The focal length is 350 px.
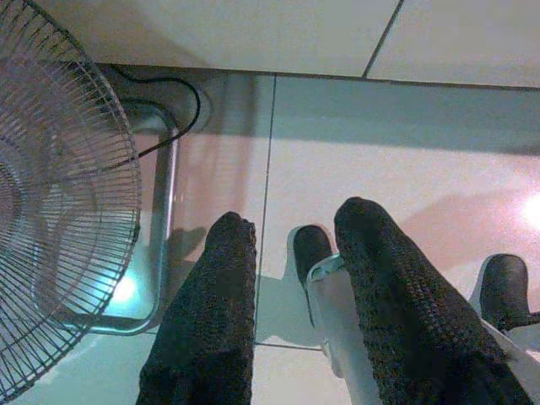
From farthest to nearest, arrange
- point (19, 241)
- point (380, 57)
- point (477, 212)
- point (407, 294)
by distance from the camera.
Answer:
point (477, 212)
point (380, 57)
point (19, 241)
point (407, 294)

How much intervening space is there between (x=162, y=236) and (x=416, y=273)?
593mm

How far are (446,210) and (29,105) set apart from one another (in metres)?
0.64

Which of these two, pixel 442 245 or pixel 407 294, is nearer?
pixel 407 294

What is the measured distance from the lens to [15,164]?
1.226 ft

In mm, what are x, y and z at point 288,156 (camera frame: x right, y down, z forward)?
(29, -90, 631)

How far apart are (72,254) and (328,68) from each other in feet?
1.45

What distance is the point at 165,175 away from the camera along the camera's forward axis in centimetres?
62.2

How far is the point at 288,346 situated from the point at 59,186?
0.46m

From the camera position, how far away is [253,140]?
636mm

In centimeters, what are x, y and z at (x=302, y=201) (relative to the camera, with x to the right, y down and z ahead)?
(5.3, -0.7, 62.8)

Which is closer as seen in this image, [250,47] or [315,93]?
[250,47]

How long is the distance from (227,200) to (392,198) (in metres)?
0.30

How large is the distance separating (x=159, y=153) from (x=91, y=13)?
0.822ft

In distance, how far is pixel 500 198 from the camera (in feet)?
1.98

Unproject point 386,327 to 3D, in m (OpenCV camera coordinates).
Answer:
(0.022, 0.024, 0.068)

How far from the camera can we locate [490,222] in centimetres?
60.4

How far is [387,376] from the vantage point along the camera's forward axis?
0.07 metres

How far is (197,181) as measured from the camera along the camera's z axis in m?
0.64

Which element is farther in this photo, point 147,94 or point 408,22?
point 147,94

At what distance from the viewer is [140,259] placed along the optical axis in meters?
0.63

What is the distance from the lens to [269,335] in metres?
0.62

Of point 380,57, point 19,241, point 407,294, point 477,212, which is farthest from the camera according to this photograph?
point 477,212
